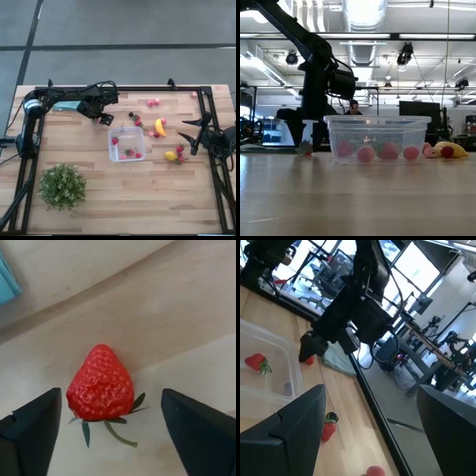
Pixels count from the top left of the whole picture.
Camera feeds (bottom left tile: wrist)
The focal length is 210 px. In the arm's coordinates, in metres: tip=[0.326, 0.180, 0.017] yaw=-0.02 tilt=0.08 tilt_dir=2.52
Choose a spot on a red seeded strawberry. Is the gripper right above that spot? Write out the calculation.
Red seeded strawberry: at (101, 384)
Going straight down, the gripper lands at: (112, 397)
Offset right in the image ≈ -0.005 m
Offset up in the image ≈ 0.013 m
Image right, in the arm's axes = (cos(yaw), sin(yaw)) = (cos(-0.02), sin(-0.02)) = (1.000, -0.020)
Image up, in the arm's axes = (-sin(yaw), cos(yaw)) = (0.020, 1.000)
Move = offset right × image right + offset up × image up = -0.005 × (1.000, -0.020) + 0.013 × (0.020, 1.000) = (-0.005, 0.013) m
New position = tip + move = (0.326, 0.180) + (-0.005, 0.013) = (0.321, 0.193) m
Length of the move = √((-0.005)² + 0.013²) = 0.014 m
Lined up (within 0.02 m)? 0.014 < 0.02, so yes
